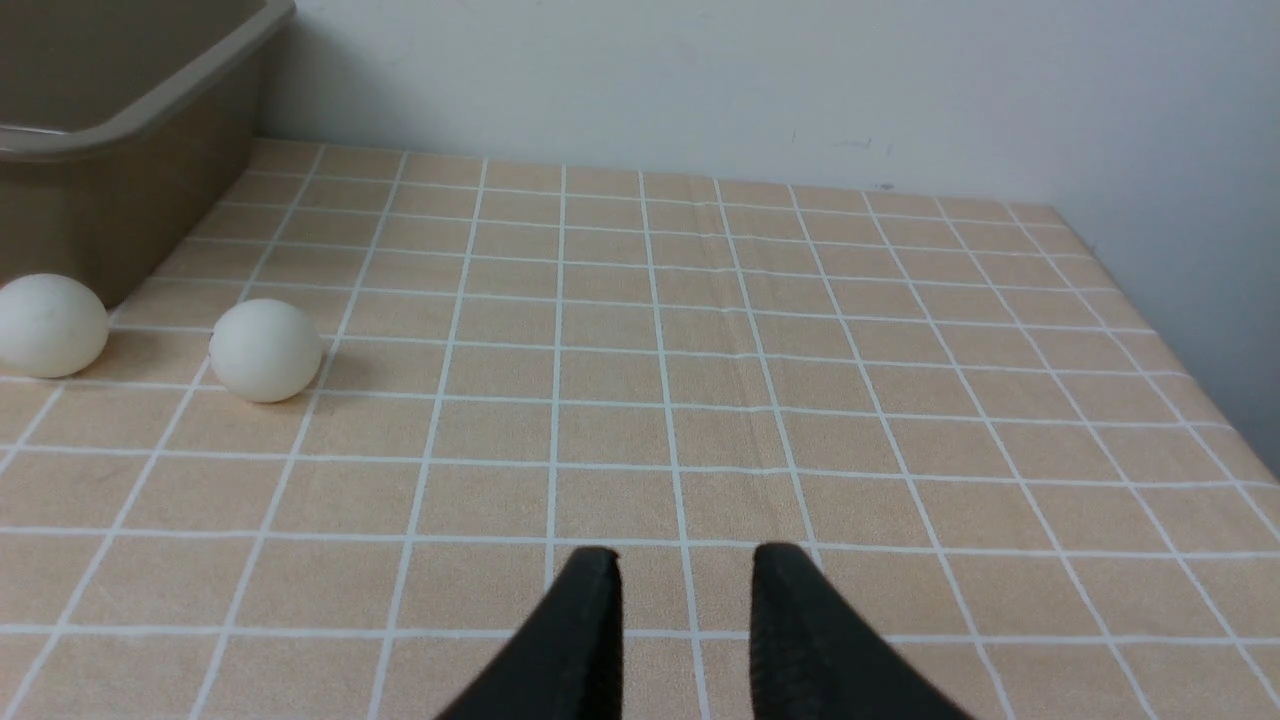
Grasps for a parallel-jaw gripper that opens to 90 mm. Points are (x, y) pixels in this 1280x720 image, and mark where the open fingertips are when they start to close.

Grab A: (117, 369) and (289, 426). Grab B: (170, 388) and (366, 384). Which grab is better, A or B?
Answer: B

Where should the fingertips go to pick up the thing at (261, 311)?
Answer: [[166, 379], [373, 372]]

